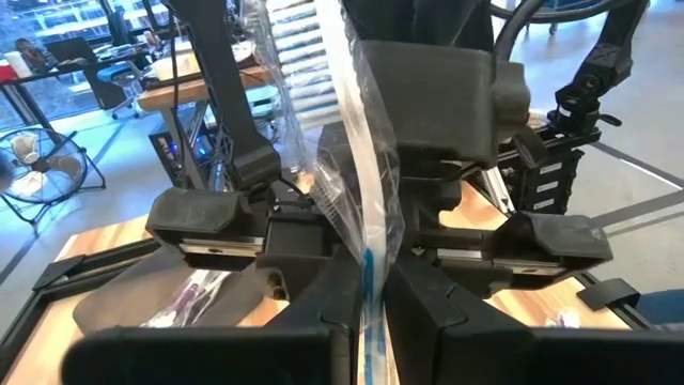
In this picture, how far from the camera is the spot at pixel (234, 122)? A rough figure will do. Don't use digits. Fifty-one centimetres.
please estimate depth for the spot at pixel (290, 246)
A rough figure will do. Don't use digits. Thirteen centimetres.
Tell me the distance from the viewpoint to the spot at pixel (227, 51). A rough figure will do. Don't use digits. Forty-eight centimetres.
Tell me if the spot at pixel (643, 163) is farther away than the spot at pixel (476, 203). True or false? True.
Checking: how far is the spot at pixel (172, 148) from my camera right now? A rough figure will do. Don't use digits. Two hundred twenty-seven centimetres.
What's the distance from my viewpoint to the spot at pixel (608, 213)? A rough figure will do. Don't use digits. One hundred sixty-four centimetres.
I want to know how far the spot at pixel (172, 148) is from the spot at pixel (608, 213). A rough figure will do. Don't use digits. Two hundred fifty-one centimetres.
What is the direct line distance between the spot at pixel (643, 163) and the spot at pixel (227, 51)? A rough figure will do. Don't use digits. Two hundred thirty-three centimetres.
